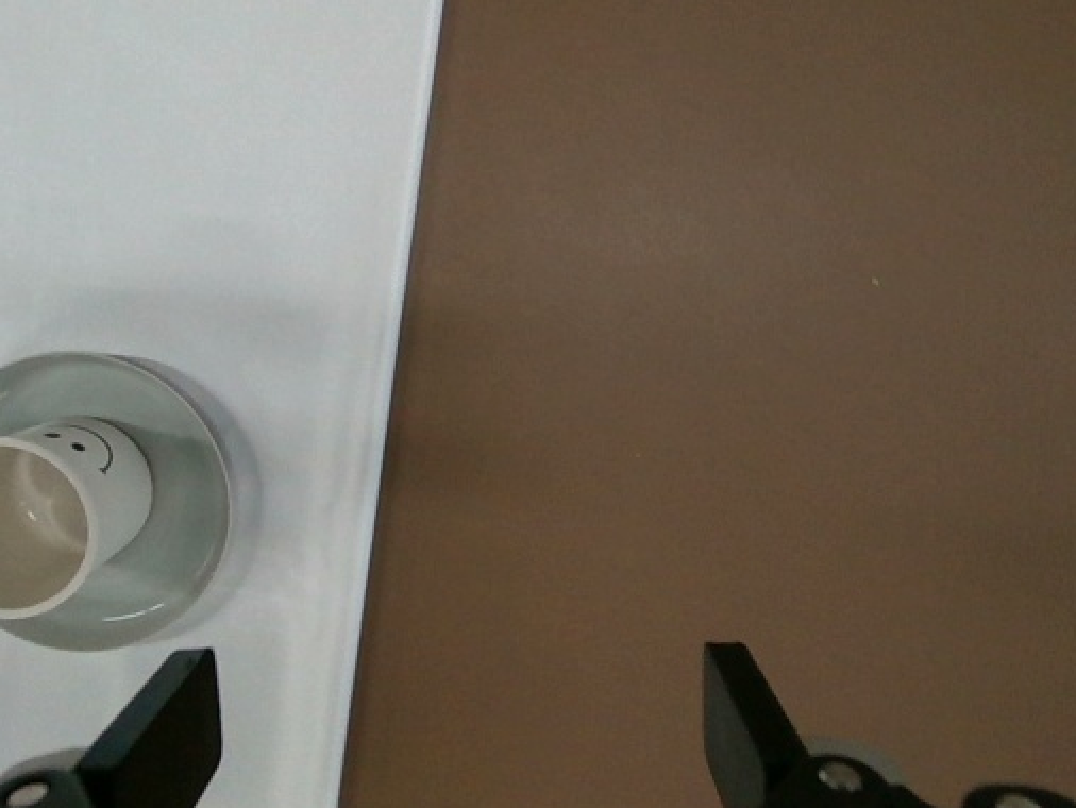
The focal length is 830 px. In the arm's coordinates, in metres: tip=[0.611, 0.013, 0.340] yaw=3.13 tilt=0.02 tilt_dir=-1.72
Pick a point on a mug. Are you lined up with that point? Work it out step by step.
Mug: at (15, 515)
Where the gripper would land: (491, 405)
Offset right in the picture ≈ -0.283 m
Offset up in the picture ≈ -0.059 m
Picture right, in the arm's axes = (cos(yaw), sin(yaw)) = (cos(3.13), sin(3.13)) = (-1.000, 0.012)
Picture up, in the arm's axes = (-sin(yaw), cos(yaw)) = (-0.012, -1.000)
Move = offset right × picture right + offset up × picture up = -0.283 × (-1.000, 0.012) + (-0.059) × (-0.012, -1.000) = (0.284, 0.056) m
Target = tip + move = (0.611, 0.013) + (0.284, 0.056) = (0.895, 0.069) m
Length of the move = √(0.284² + 0.056²) = 0.289 m
Lined up (within 0.02 m)? 0.289 ≥ 0.02, so no
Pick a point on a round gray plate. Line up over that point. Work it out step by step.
Round gray plate: at (158, 575)
Where the gripper would land: (491, 405)
Offset right in the picture ≈ -0.207 m
Offset up in the picture ≈ -0.102 m
Picture right, in the arm's axes = (cos(yaw), sin(yaw)) = (cos(3.13), sin(3.13)) = (-1.000, 0.012)
Picture up, in the arm's axes = (-sin(yaw), cos(yaw)) = (-0.012, -1.000)
Move = offset right × picture right + offset up × picture up = -0.207 × (-1.000, 0.012) + (-0.102) × (-0.012, -1.000) = (0.208, 0.100) m
Target = tip + move = (0.611, 0.013) + (0.208, 0.100) = (0.819, 0.113) m
Length of the move = √(0.208² + 0.100²) = 0.231 m
Lined up to begin with (within 0.02 m)? 0.231 ≥ 0.02, so no
